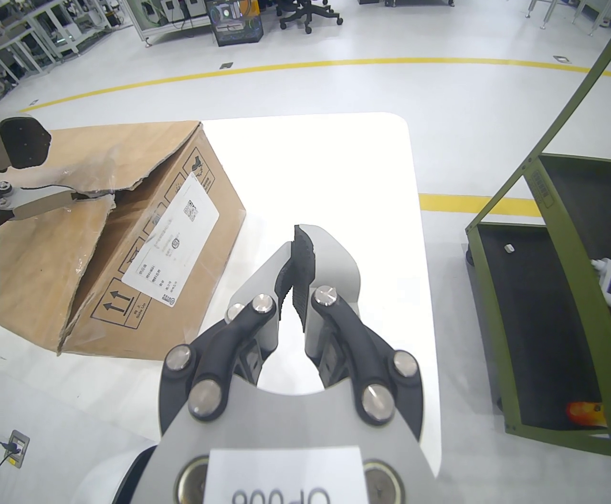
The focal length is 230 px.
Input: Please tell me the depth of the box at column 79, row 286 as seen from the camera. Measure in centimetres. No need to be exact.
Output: Approx. 16 centimetres.
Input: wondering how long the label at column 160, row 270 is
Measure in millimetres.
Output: Approx. 129 millimetres.
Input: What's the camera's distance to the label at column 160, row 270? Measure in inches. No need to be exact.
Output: Approx. 9 inches.
